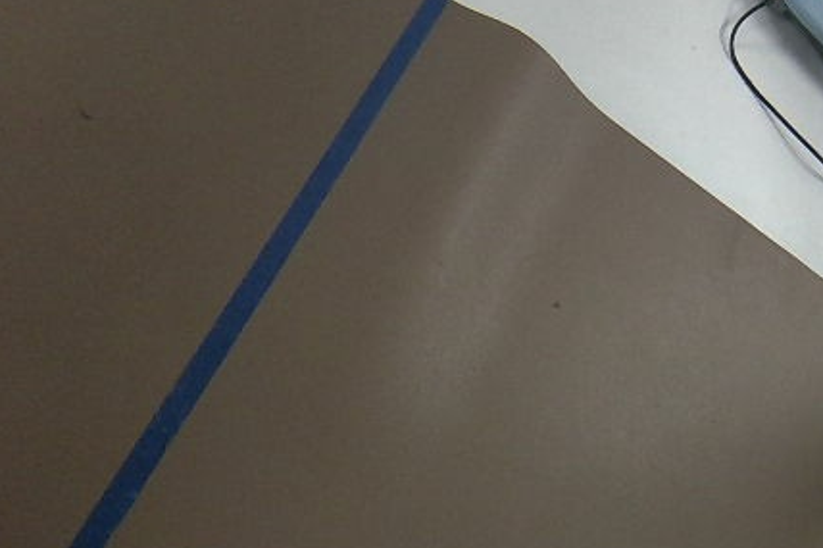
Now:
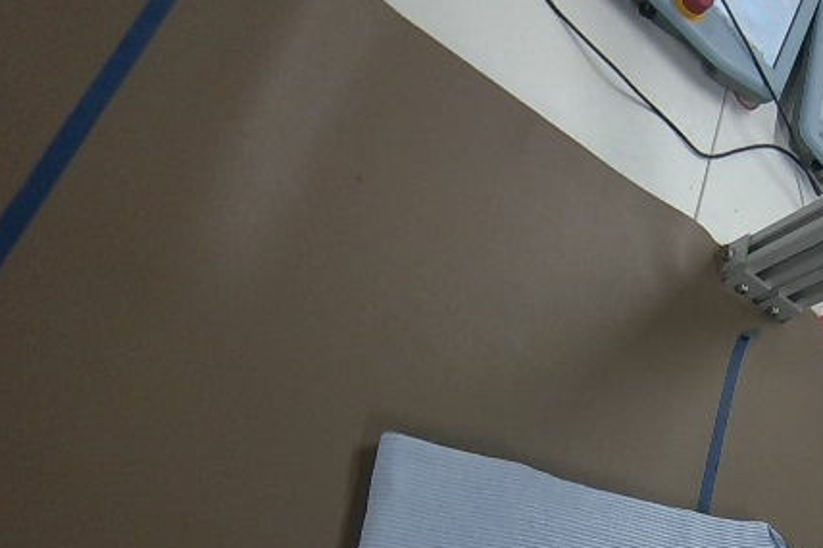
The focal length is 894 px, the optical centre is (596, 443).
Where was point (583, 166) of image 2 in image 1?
[793, 279]
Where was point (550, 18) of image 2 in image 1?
[748, 99]
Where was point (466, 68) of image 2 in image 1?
[671, 173]
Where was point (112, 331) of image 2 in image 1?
[285, 490]
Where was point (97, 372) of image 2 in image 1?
[266, 537]
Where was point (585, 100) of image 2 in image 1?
[781, 189]
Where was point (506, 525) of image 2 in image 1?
out of view
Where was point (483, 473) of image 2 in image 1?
out of view
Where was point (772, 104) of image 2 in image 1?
out of view
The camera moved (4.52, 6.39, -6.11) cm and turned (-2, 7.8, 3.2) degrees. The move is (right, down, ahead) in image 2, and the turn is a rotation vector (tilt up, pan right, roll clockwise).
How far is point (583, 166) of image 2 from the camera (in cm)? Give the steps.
In image 1: (793, 279)
Lens distortion: small
Corrected for the turn = (793, 279) rotated by (2, -7.8, -3.2) degrees = (659, 243)
Parallax in y = 243 - 166 = 77 px
Pixels from centre = 243 - 443 = -200 px
Depth = (focal length * move down - pixels from centre * move ahead) / parallax = (894 * 6.39 - (-200) * (-6.11)) / 77 = (5712.66 - 1222) / 77 = 4490.66 / 77 = 58.3 cm
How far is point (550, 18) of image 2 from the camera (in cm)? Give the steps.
In image 1: (748, 99)
Lens distortion: small
Corrected for the turn = (748, 99) rotated by (2, -7.8, -3.2) degrees = (606, 63)
Parallax in x = 606 - 550 = 56 px
Pixels from centre = 606 - 596 = 10 px
Depth = (focal length * move right - pixels from centre * move ahead) / parallax = (894 * 4.52 - 10 * (-6.11)) / 56 = (4040.88 - (-61.1)) / 56 = 4101.98 / 56 = 73.2 cm
